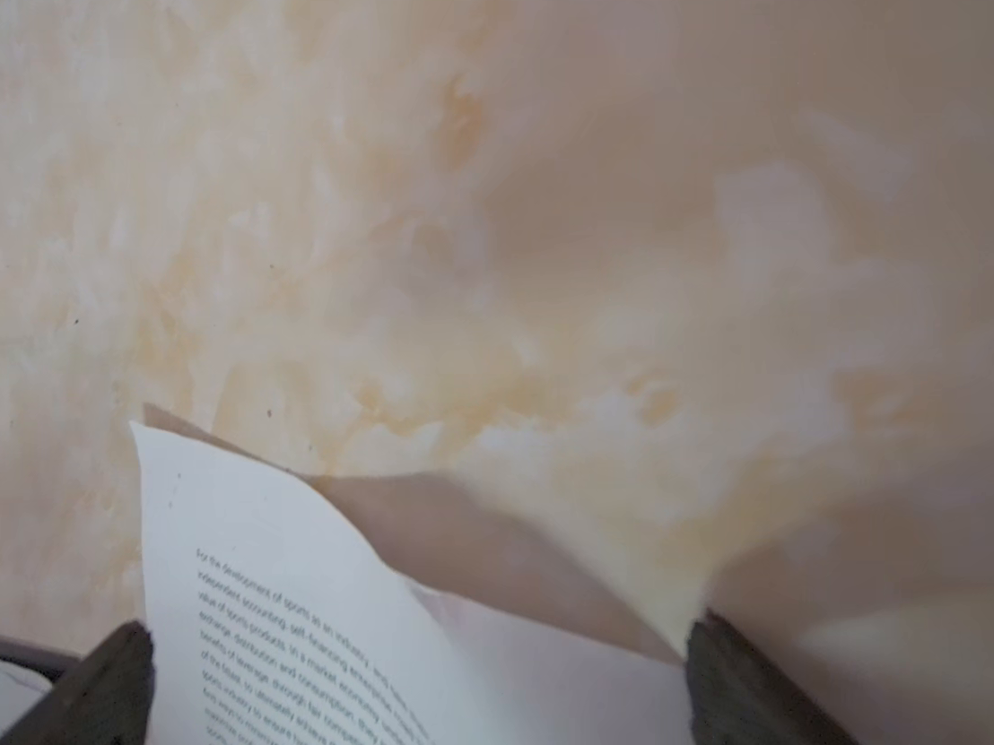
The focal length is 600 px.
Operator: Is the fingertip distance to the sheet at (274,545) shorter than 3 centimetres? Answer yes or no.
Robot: no
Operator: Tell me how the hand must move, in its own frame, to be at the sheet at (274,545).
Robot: left by 3.5 centimetres, then down by 2.9 centimetres, then forward by 4.8 centimetres
